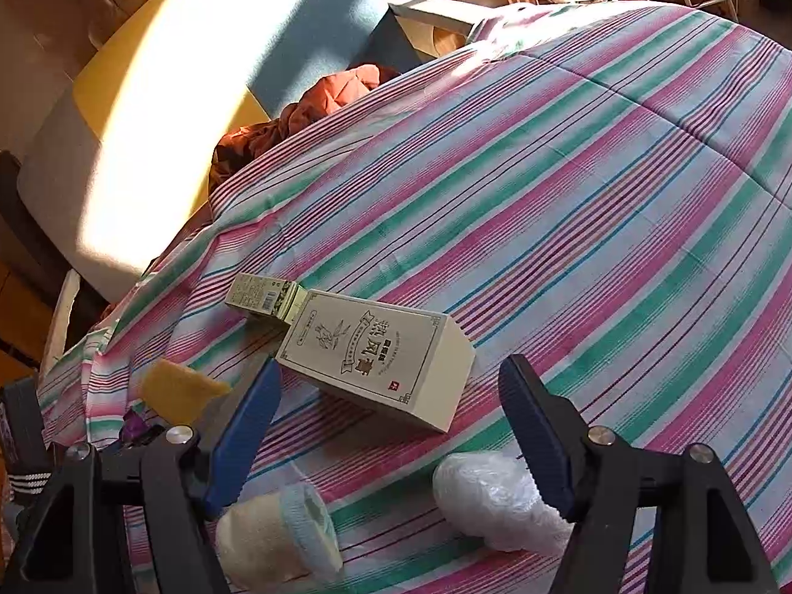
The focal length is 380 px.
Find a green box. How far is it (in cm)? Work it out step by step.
Pixel: (266, 297)
Edge pixels: (259, 316), (271, 277)
Size in the image = √((271 − 259)² + (316 − 277)²) = 41 px
True size ≈ 3.1 cm
Distance = focal length × true size / size in the image = 380 × 3.1 / 41 = 28.7 cm
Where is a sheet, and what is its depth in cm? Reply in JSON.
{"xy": [643, 195], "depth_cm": 21.4}
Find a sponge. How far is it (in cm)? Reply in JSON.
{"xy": [182, 390], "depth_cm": 23.3}
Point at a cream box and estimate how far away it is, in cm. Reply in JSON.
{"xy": [379, 362], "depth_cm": 18.0}
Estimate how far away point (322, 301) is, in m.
0.218
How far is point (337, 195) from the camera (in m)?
0.353
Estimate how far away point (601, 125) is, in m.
0.263
